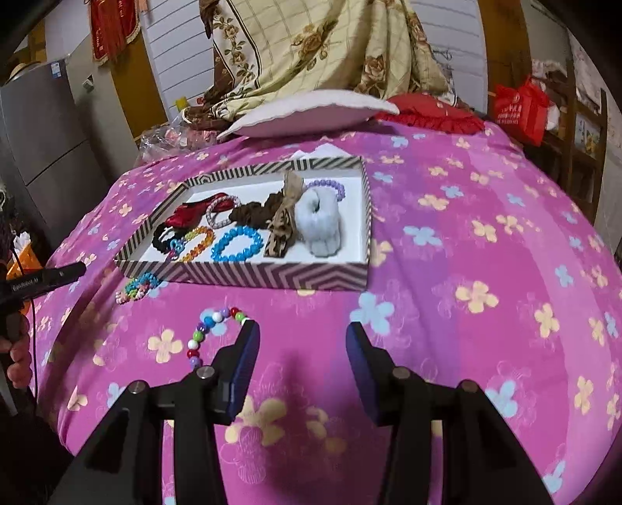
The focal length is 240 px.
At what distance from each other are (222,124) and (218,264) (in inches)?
34.59

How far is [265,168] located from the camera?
0.369 metres

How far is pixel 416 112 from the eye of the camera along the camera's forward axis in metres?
0.513

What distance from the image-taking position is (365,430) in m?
0.124

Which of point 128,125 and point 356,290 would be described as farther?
point 128,125

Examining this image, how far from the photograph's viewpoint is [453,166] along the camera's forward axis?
0.349 metres

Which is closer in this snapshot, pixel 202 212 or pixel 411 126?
pixel 202 212

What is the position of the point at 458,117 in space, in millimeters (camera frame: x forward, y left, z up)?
(454, -438, 410)

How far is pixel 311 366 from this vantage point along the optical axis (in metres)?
0.166

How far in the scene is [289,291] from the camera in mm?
220

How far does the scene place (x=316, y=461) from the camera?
114mm

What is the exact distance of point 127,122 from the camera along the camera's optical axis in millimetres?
1020

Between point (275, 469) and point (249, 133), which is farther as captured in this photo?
point (249, 133)

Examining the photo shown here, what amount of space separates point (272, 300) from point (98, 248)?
46.0 cm

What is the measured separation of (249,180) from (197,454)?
0.403 metres

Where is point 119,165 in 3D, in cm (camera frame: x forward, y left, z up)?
(127.7, 135.1, 74.8)

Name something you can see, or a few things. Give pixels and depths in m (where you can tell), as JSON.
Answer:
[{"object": "chevron-striped shallow cardboard box", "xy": [249, 274], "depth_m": 0.211}, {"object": "turquoise beaded bracelet", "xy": [237, 243]}]

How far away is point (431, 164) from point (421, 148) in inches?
2.93
